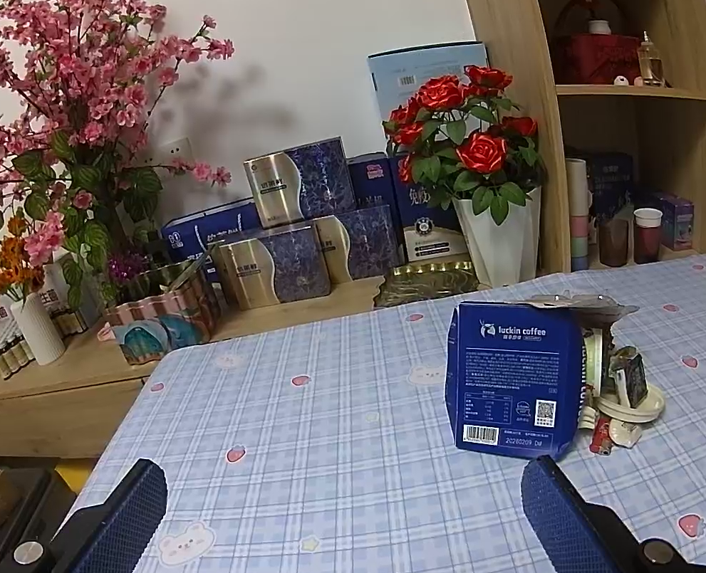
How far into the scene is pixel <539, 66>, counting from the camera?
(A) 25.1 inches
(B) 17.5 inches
A
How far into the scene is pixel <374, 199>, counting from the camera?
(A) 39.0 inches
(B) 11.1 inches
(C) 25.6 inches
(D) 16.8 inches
A
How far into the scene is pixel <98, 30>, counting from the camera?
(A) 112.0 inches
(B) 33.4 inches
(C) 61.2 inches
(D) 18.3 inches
B
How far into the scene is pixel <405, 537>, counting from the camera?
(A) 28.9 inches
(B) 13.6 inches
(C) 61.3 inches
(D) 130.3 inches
B
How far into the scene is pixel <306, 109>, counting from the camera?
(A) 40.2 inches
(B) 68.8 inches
A
